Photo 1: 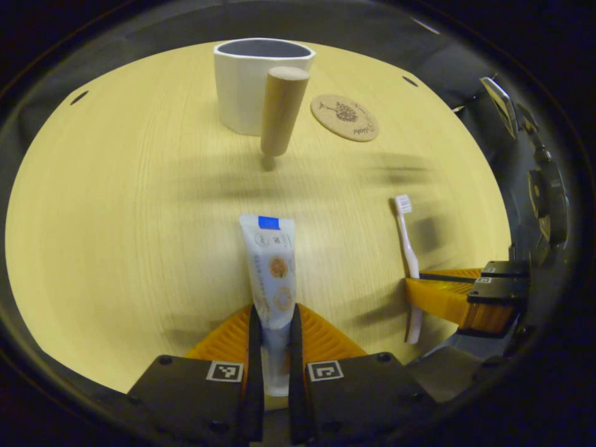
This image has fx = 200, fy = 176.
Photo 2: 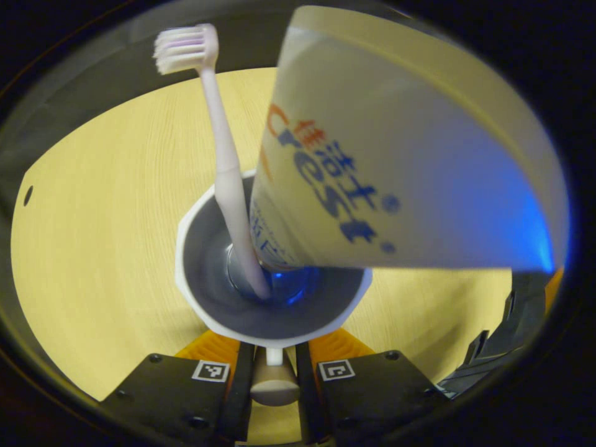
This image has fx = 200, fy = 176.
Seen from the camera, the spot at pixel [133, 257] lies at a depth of one hundred twenty-seven millimetres.
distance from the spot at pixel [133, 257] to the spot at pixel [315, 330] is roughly one hundred sixty-one millimetres
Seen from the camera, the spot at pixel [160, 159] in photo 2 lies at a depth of one hundred thirty-one millimetres.
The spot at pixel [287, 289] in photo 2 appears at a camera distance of one hundred nineteen millimetres.
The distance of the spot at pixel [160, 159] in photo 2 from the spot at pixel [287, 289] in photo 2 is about one hundred fifty-seven millimetres.
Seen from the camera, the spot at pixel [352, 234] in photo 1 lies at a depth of one hundred seventy-three millimetres.
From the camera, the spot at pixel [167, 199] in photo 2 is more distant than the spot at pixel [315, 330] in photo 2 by sixty millimetres.
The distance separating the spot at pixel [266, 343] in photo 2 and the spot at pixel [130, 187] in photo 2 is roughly one hundred seventy-three millimetres.
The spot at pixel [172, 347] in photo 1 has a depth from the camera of one hundred twelve millimetres.
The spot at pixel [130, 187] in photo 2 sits one hundred twenty-five millimetres from the camera.
